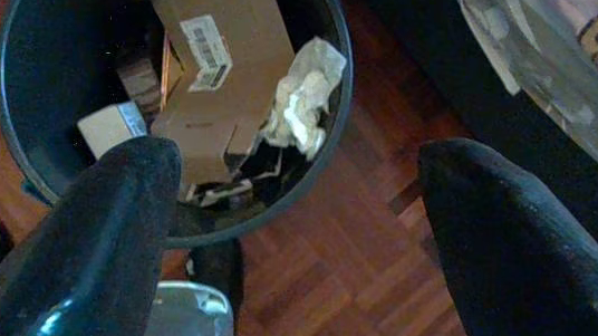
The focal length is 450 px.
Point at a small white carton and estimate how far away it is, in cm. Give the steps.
Position in the image: (111, 125)
Endpoints: (85, 141), (140, 113)
Span in the image = √((140 - 85)² + (141 - 113)²) = 62 px
True span ≈ 5.9 cm
Distance = focal length · true span / span in the image = 450 · 5.9 / 62 = 42.8 cm
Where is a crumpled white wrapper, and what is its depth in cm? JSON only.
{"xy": [305, 96], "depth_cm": 39.8}
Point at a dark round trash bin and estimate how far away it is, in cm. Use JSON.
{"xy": [23, 30], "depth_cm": 37.7}
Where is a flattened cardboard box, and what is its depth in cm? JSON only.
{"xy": [215, 75], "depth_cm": 50.0}
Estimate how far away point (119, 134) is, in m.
0.439
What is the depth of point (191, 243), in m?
0.359
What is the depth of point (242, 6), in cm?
46.8
